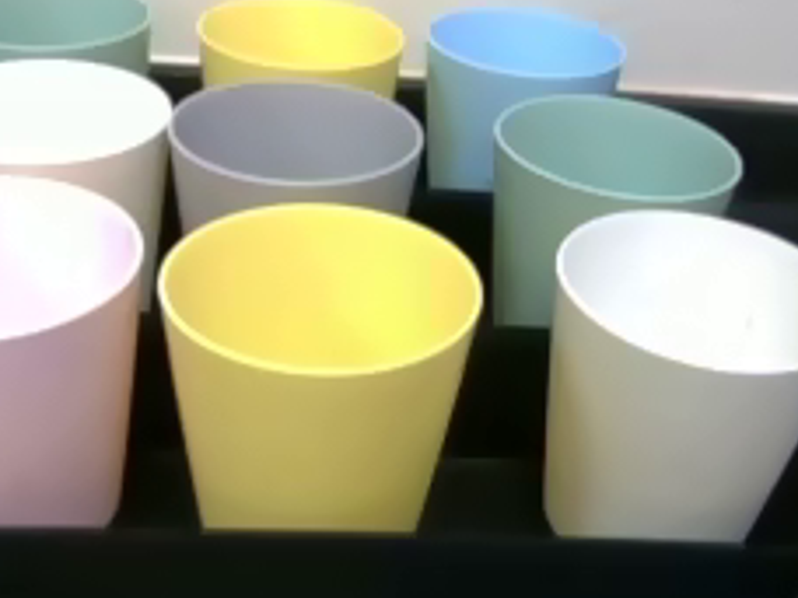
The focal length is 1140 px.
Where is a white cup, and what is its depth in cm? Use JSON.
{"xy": [705, 316], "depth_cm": 30.4}
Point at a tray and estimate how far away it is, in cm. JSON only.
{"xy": [488, 585], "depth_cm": 27.3}
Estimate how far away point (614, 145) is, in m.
0.374
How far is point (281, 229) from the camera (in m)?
0.286
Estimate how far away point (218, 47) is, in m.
0.385
